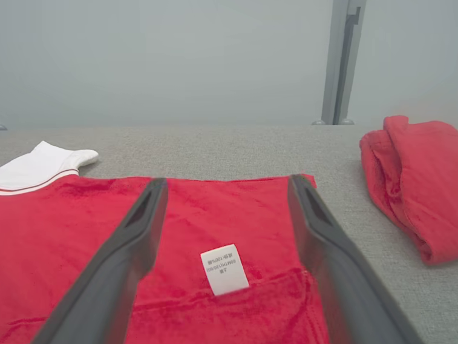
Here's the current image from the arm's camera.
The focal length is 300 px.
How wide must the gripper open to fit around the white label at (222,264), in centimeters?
2.5 centimeters

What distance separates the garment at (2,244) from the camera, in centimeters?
26.7 centimeters

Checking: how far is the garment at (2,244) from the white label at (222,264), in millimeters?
211 millimeters

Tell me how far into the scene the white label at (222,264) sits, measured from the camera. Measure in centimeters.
20.2 centimeters

